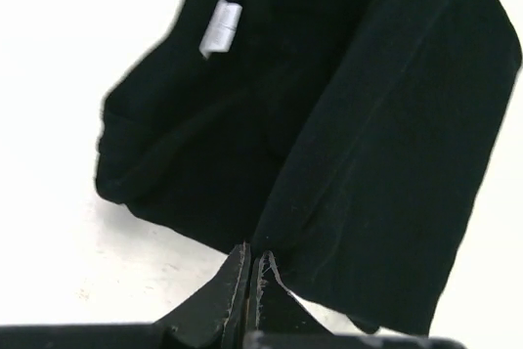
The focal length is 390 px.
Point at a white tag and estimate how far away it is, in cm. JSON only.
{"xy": [223, 23], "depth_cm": 24.2}
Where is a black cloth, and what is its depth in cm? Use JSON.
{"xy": [232, 160], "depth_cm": 25.3}
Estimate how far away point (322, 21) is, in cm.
25.5
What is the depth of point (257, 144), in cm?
25.6
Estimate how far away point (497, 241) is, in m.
0.340
